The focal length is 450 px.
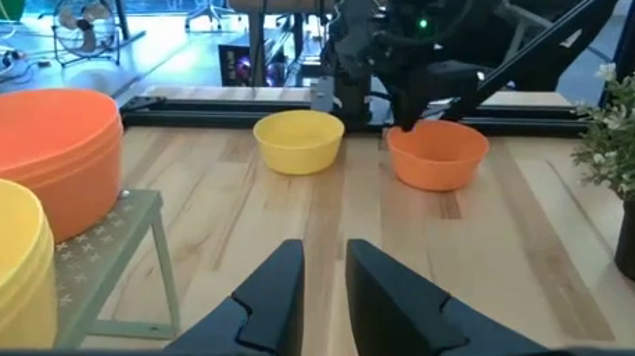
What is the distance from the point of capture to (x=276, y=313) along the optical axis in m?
0.068

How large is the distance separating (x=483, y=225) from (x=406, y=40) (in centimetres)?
21.5

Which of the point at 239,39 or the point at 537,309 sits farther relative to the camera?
the point at 239,39

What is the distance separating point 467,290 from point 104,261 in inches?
11.98

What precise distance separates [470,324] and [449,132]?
1.823 ft

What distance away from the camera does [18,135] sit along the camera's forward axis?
28.0cm

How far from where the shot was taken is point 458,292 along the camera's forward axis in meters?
0.401

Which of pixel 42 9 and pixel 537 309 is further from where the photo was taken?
pixel 42 9

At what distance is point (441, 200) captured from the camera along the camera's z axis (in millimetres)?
529

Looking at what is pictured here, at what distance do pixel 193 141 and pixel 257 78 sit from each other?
1.538 m

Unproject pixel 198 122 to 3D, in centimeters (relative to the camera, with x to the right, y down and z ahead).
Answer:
(-19.1, -8.9, 71.3)

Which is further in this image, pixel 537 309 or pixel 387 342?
pixel 537 309

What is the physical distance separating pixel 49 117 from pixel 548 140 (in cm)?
62.8

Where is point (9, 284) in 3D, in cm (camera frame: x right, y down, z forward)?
(-9.8, 3.4, 13.5)

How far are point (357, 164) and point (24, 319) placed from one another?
487 millimetres

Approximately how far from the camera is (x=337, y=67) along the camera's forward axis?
65.7cm

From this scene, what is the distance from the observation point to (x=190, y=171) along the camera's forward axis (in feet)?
1.942

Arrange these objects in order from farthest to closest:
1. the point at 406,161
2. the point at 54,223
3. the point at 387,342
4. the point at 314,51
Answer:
the point at 314,51 → the point at 406,161 → the point at 54,223 → the point at 387,342

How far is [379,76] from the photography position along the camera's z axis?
1.846 ft

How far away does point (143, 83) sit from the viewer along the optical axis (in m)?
3.133

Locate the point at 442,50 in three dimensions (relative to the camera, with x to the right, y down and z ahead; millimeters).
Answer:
(136, -138, 499)

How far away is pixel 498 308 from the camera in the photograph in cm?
38.6

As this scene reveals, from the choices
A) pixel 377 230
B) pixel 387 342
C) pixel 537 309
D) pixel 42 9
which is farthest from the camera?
pixel 42 9
